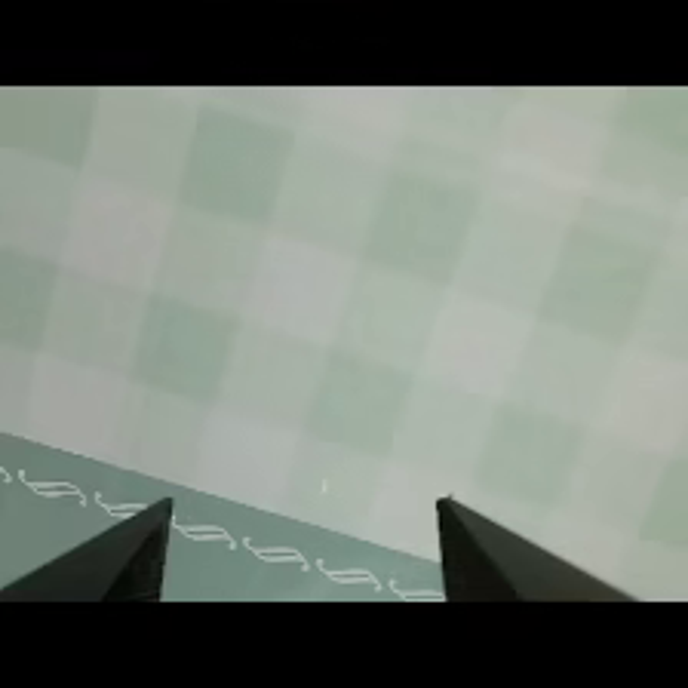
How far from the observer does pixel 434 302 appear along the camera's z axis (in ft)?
0.98

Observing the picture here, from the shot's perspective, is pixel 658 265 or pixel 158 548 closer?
pixel 158 548

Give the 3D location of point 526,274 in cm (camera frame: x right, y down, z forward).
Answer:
(9.6, -4.5, 29.5)

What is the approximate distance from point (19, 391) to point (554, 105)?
25.4 cm

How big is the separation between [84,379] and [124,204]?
79 millimetres

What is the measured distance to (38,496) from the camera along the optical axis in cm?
32.5

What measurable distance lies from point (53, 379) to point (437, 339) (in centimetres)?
17.0

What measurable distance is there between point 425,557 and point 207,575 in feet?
0.34

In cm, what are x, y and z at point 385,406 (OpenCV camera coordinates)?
(3.8, 1.1, 31.1)

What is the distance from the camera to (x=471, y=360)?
30.5cm

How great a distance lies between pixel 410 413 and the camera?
0.31m

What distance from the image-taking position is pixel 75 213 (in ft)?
0.96

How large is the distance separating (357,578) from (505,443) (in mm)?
93

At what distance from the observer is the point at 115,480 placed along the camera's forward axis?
1.059 ft

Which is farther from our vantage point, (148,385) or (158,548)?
(148,385)

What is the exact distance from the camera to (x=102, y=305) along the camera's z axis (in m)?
0.30

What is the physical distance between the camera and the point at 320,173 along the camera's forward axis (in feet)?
0.94

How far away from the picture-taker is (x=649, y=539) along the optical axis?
32.1 centimetres

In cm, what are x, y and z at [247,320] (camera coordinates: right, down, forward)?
(-2.2, -2.7, 30.4)

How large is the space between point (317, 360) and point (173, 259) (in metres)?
0.07
